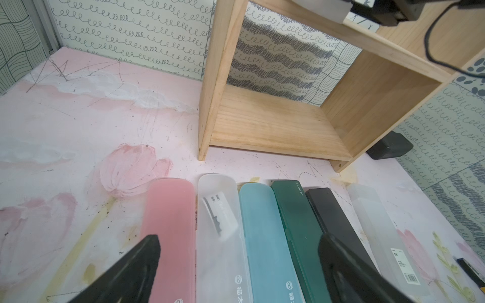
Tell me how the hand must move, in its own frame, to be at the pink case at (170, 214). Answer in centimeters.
Left by 10.6 cm / down by 11.7 cm / forward by 12.7 cm.

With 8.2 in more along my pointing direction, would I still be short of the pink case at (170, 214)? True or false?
False.

